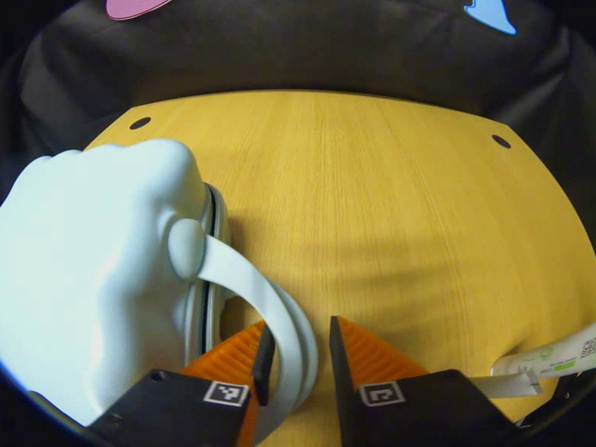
For the spot at pixel x=193, y=66 and the spot at pixel x=240, y=355, how much farther from the camera is the first?
Options: 64.4 cm | 134.7 cm | 30.8 cm | 281.8 cm
Answer: 30.8 cm
Tell me the distance between the spot at pixel x=347, y=365 and the spot at pixel x=327, y=115.
Options: 60.2 cm | 29.9 cm | 85.5 cm | 42.4 cm
Answer: 42.4 cm
Quick check: how far is the spot at pixel x=367, y=84 from the spot at pixel x=240, y=355?
Options: 59.3 cm | 29.2 cm
Answer: 59.3 cm
